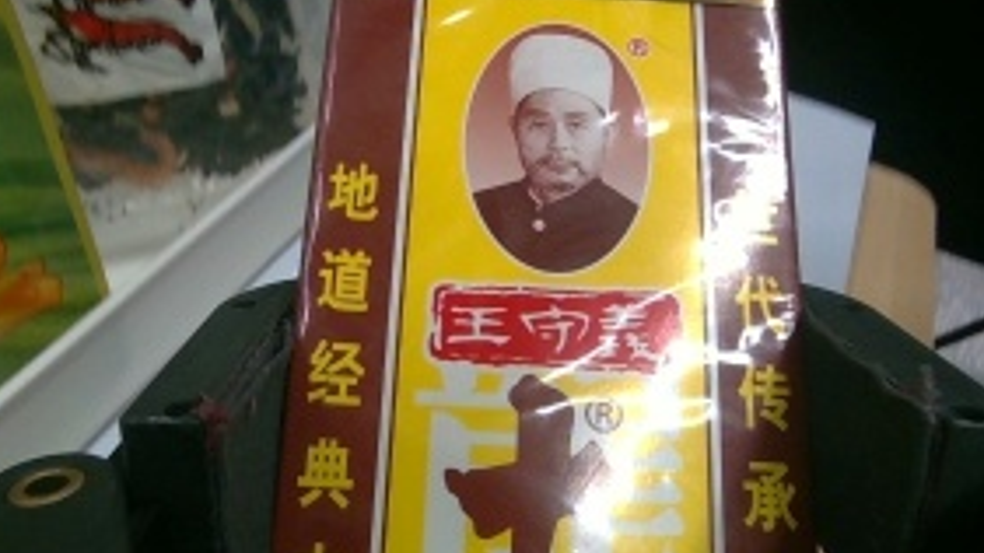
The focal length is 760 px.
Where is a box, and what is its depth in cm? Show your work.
Position in the image: (548, 365)
Endpoints: (300, 337), (798, 344)
Span in the image = √((798 − 300)² + (344 − 337)²) = 498 px
True span ≈ 5.2 cm
Depth = focal length × true span ÷ span in the image = 760 × 5.2 ÷ 498 = 7.9 cm
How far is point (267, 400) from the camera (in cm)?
7.2
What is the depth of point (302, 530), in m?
0.073
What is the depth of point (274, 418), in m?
0.074
